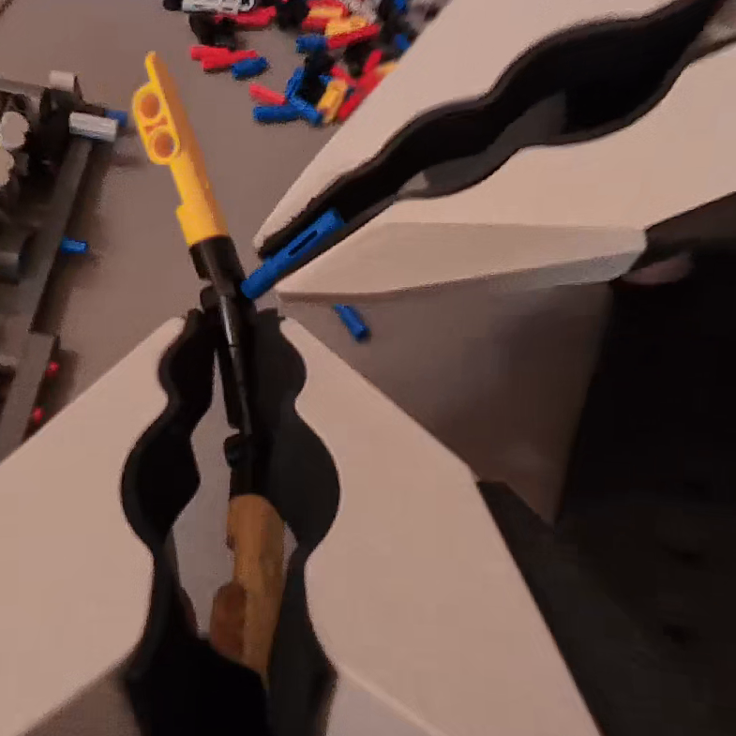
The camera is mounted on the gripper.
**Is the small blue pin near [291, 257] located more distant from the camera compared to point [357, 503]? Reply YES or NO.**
YES

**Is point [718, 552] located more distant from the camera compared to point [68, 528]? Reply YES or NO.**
YES

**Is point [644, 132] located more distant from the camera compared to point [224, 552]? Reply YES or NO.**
NO

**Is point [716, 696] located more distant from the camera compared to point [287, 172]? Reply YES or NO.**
NO

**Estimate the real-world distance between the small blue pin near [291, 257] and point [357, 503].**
~67 millimetres

